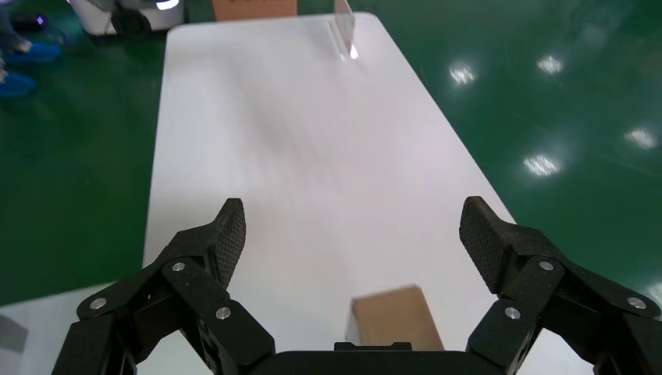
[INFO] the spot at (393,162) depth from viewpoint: 593 millimeters
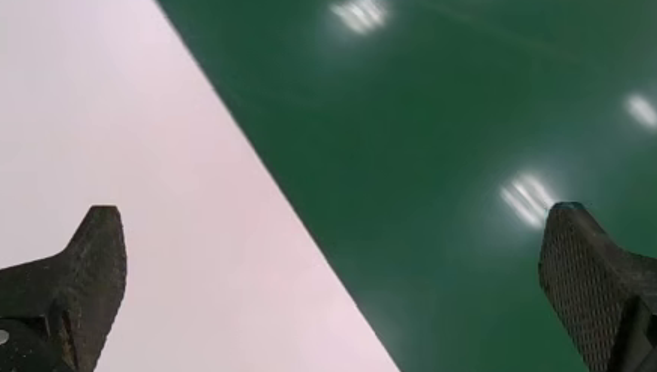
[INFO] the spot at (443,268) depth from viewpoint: 624 millimeters
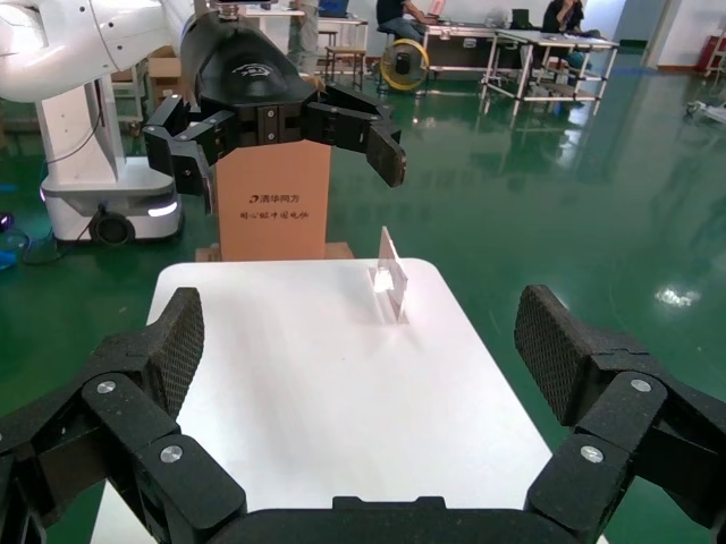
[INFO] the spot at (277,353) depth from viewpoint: 761 millimeters
